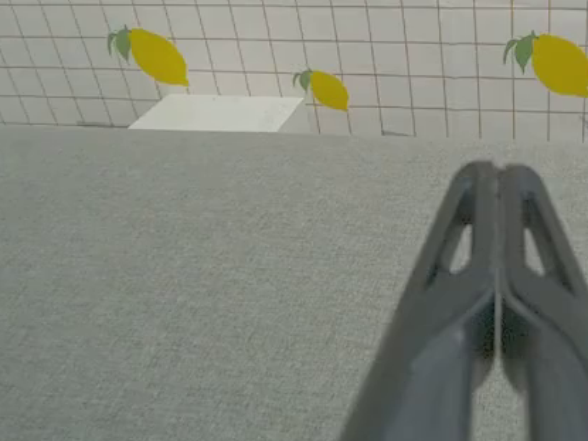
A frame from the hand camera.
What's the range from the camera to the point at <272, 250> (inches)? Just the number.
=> 14.4
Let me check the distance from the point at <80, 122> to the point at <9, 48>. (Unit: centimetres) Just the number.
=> 15.1
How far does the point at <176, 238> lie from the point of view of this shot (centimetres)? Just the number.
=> 39.0
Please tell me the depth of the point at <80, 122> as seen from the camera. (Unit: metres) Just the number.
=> 1.220
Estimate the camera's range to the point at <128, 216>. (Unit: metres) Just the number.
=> 0.417
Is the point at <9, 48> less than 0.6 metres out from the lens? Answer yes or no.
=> No
